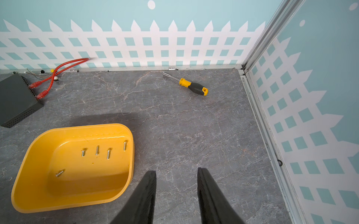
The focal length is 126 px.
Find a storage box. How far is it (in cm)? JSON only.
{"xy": [87, 133], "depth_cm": 36.0}
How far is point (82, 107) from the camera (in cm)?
42.4
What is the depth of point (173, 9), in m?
0.384
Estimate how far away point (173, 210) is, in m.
0.316
